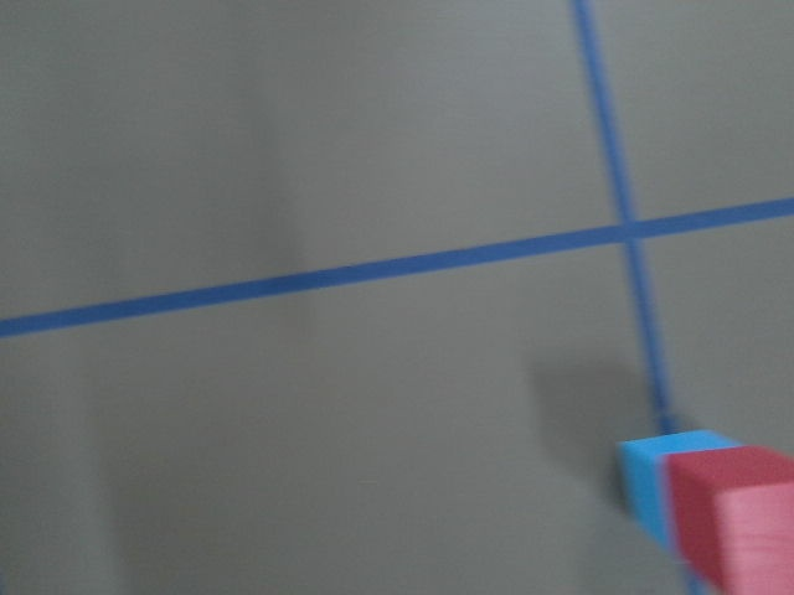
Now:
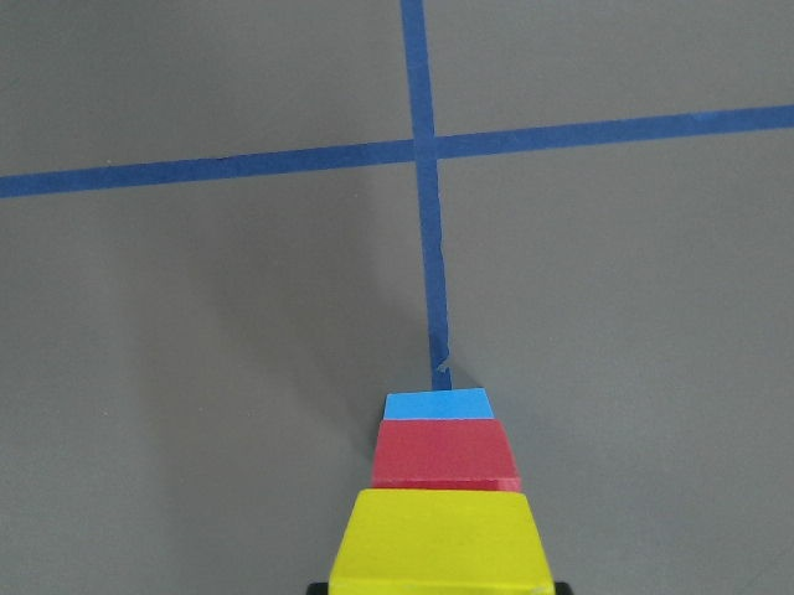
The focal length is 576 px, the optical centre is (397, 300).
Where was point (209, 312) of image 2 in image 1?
[458, 385]
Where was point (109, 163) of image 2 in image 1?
[372, 265]
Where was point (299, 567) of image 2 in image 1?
out of view
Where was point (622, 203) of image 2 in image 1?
[792, 263]
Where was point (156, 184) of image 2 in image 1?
[412, 279]
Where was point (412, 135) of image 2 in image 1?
[617, 222]
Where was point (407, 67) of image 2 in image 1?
[611, 171]
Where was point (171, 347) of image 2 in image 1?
[426, 419]
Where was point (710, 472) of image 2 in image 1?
out of view
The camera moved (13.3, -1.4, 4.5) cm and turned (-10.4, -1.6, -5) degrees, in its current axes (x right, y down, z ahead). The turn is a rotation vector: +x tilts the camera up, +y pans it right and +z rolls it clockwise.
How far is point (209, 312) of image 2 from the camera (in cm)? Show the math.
In image 1: (458, 385)
Lens distortion: small
With the camera's turn undone = (458, 385) rotated by (10.4, 1.6, 5) degrees = (471, 286)
Shift in x = 471 − 209 = 262 px
Pixels from centre = 471 − 397 = 74 px
Depth = (focal length × move right − pixels from centre × move ahead) / shift = (576 × 13.3 − 74 × 4.5) / 262 = (7660.8 − 333) / 262 = 7327.8 / 262 = 28.0 cm
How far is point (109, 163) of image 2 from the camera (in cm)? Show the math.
In image 1: (372, 265)
Lens distortion: small
With the camera's turn undone = (372, 265) rotated by (10.4, 1.6, 5) degrees = (396, 156)
Shift in x = 396 − 109 = 287 px
Pixels from centre = 396 − 397 = -1 px
Depth = (focal length × move right − pixels from centre × move ahead) / shift = (576 × 13.3 − (-1) × 4.5) / 287 = (7660.8 − (-4.5)) / 287 = 7665.3 / 287 = 26.7 cm
